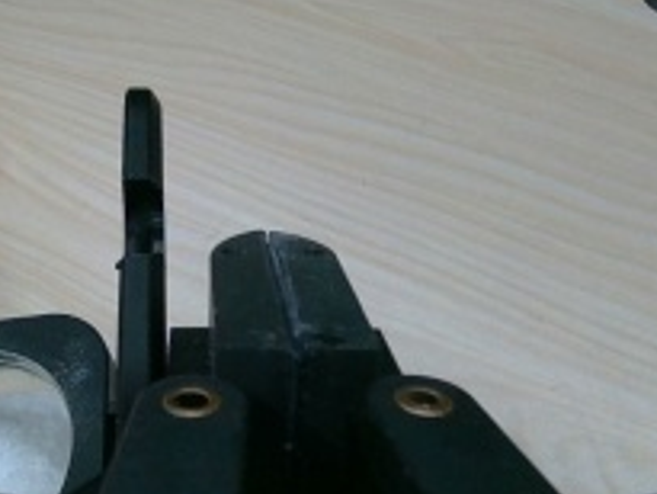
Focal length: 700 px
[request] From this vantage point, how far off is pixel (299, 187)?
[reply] 0.311 m
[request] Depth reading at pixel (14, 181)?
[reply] 0.312 m
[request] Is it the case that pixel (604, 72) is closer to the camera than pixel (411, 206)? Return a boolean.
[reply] false
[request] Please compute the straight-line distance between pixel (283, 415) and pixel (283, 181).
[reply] 0.236 m
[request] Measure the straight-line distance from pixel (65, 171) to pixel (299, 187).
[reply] 0.111 m
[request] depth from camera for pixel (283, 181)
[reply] 0.312 m
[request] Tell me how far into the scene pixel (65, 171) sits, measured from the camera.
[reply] 0.315 m
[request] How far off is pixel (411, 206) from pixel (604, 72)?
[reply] 0.124 m
